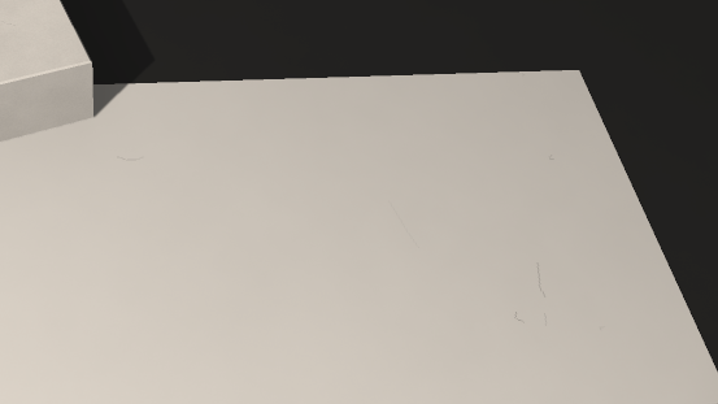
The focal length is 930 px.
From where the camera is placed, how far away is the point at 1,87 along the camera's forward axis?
399 millimetres

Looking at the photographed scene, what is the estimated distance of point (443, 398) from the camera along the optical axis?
1.314 ft

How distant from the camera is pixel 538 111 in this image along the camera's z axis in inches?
20.26

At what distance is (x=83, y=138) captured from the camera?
0.437 metres

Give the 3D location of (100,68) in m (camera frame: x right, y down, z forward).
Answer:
(-0.130, -0.067, 0.467)

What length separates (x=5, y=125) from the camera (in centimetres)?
41.8

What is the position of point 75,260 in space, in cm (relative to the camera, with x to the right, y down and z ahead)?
(-12.3, 2.5, 39.9)

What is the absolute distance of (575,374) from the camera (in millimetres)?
422

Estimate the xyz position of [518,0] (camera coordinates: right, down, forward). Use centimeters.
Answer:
(9.4, -11.9, 56.7)

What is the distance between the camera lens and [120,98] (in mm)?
456

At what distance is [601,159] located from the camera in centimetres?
50.4

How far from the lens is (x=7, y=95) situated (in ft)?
1.325
